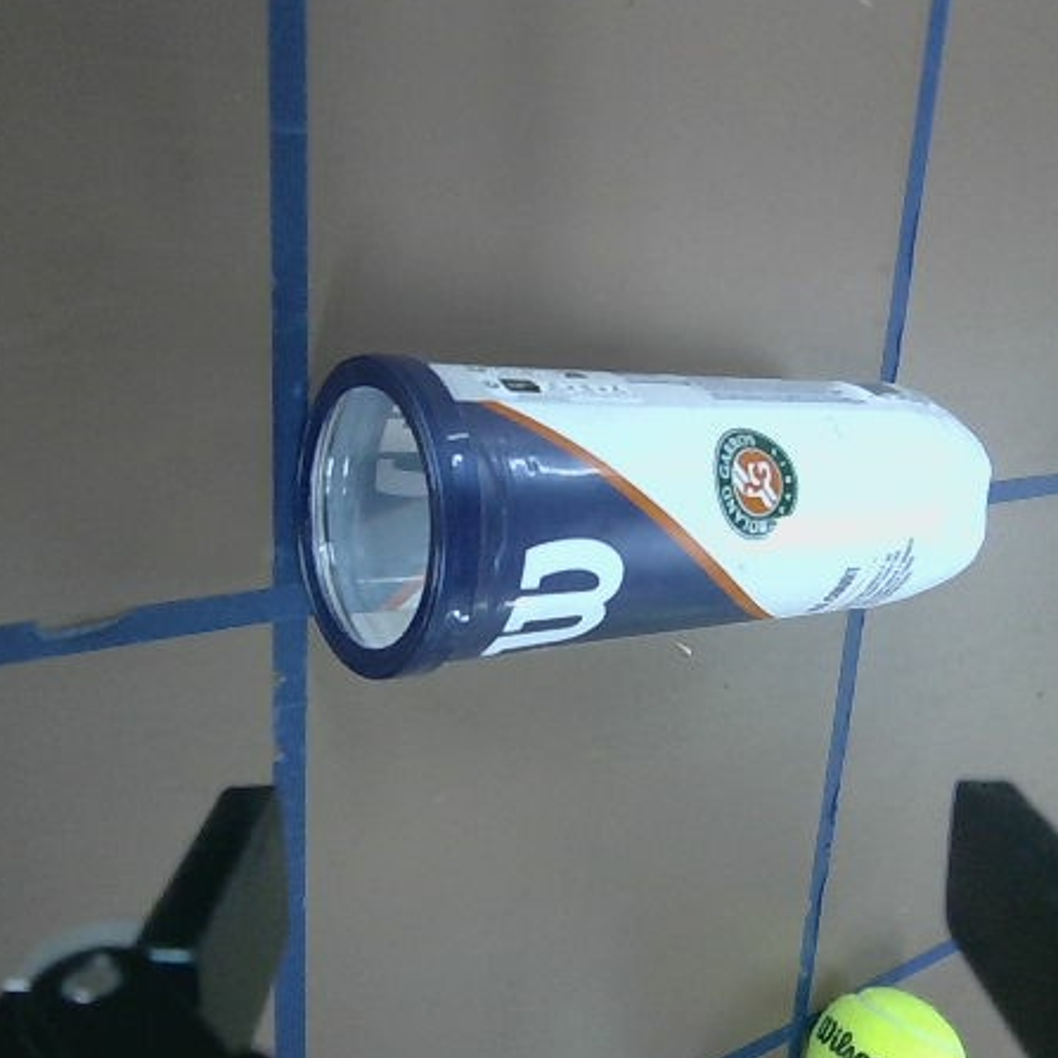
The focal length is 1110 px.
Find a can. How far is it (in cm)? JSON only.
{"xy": [493, 512], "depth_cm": 24.1}
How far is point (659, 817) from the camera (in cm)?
41.2
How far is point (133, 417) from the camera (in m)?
0.269
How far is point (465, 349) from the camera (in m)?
0.316
